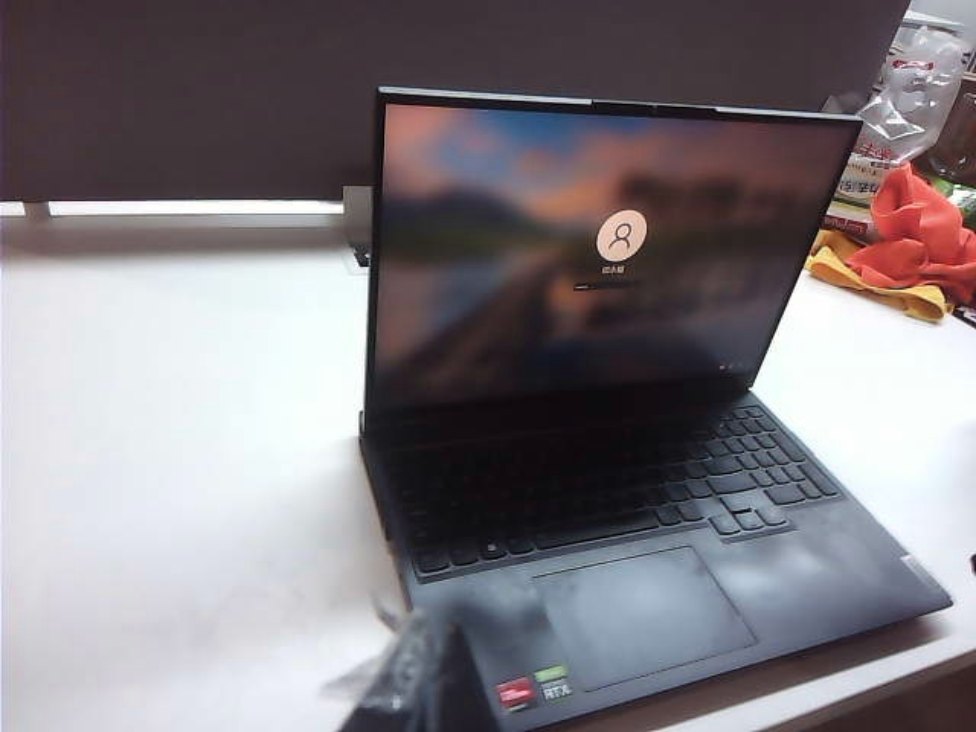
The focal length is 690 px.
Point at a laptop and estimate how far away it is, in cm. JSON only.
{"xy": [598, 507], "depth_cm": 48.9}
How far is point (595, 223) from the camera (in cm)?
47.5
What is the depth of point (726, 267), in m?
0.542
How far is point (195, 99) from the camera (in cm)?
70.3
